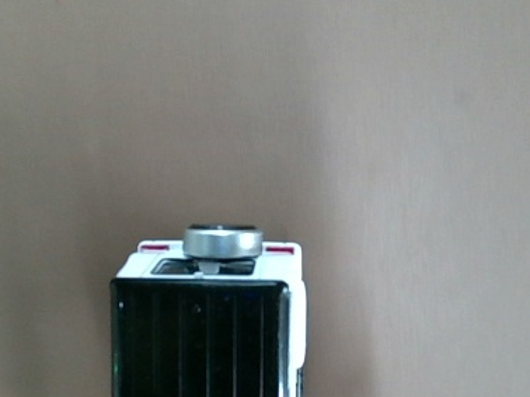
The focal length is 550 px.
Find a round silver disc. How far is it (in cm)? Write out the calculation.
Position in the image: (206, 241)
Edge pixels: (184, 242), (261, 242)
Size in pixels = 261 - 184 = 77 px
True size ~ 1.9 cm
Depth = focal length * true size / size in pixels = 550 * 1.9 / 77 = 13.6 cm
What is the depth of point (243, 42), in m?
0.168
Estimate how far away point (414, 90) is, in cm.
16.5
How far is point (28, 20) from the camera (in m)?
0.172
